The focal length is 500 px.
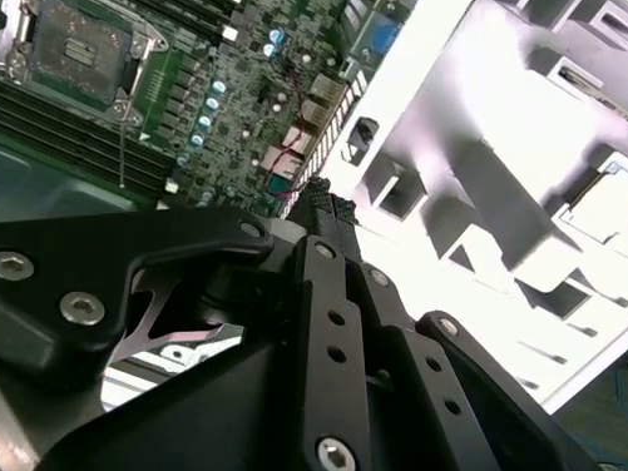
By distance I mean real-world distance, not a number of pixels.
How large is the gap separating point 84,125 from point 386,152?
0.219m

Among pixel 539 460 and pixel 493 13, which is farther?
pixel 493 13

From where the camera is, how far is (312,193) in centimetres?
15.7

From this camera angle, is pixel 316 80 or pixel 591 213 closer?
pixel 316 80

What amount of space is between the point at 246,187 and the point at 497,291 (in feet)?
0.792

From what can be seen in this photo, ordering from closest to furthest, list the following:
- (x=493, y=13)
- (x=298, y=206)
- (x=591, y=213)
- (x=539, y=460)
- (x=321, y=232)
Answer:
(x=539, y=460)
(x=321, y=232)
(x=298, y=206)
(x=493, y=13)
(x=591, y=213)

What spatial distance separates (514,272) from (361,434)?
0.217 meters

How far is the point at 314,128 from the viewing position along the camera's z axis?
330 millimetres

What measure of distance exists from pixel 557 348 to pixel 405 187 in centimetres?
24.7

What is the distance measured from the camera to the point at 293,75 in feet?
1.076

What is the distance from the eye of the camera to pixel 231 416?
0.069 m

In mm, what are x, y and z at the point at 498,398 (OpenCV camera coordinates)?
(37, 33, 101)

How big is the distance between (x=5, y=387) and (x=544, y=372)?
52.7 cm

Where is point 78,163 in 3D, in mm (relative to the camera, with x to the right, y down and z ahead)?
(-174, -53, 357)

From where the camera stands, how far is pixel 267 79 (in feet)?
1.076

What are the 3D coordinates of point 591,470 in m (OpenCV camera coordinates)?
(0.049, 0.041, 0.089)

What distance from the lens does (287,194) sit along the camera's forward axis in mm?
344

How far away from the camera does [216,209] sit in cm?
11.4

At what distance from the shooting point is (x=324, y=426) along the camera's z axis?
6.7cm

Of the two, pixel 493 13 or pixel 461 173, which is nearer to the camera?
pixel 493 13

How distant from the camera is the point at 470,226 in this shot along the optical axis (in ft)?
1.193

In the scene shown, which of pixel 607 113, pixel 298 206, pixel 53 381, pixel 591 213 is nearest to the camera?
pixel 53 381

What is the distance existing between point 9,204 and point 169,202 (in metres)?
0.106
